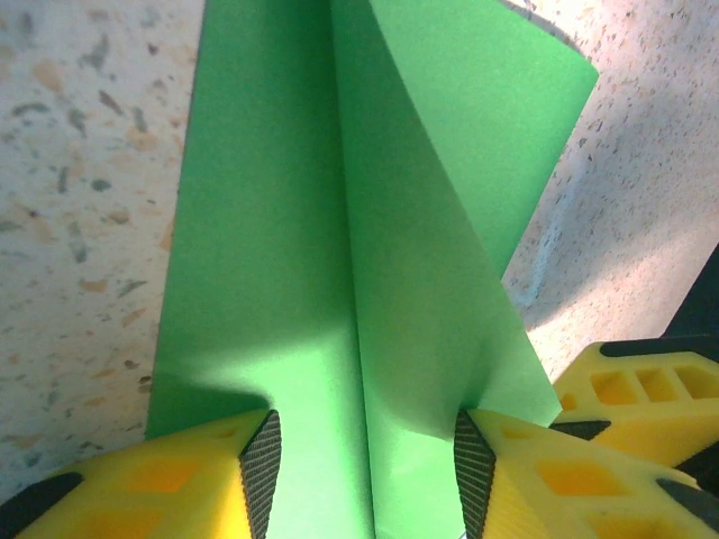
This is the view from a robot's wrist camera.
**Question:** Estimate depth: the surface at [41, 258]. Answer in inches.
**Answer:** The surface at [41, 258] sits about 2.0 in away.

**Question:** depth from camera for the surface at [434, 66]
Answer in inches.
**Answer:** Somewhere near 3.0 in.

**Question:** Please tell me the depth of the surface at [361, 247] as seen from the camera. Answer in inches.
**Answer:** I'd say 3.3 in.

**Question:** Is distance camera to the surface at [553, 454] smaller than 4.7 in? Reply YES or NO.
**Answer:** YES

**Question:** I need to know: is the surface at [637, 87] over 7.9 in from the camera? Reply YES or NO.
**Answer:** NO

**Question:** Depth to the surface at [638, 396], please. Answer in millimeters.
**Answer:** The depth is 117 mm.

